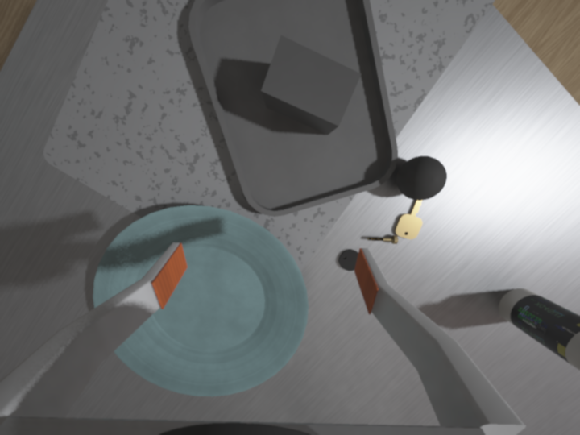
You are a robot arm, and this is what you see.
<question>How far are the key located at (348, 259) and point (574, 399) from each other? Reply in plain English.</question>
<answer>My estimate is 38.4 cm.</answer>
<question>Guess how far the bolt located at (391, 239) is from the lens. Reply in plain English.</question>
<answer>The bolt located at (391, 239) sits about 25.2 cm away.</answer>
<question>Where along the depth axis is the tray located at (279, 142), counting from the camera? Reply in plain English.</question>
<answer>Depth: 23.2 cm.</answer>
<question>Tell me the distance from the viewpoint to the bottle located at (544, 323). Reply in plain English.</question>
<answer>23.2 cm.</answer>
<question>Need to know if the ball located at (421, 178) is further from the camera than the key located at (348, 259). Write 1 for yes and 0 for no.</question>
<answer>0</answer>
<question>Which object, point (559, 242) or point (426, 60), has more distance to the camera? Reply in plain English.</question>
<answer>The more distant is point (559, 242).</answer>
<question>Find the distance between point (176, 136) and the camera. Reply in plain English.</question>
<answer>Around 23.2 cm.</answer>
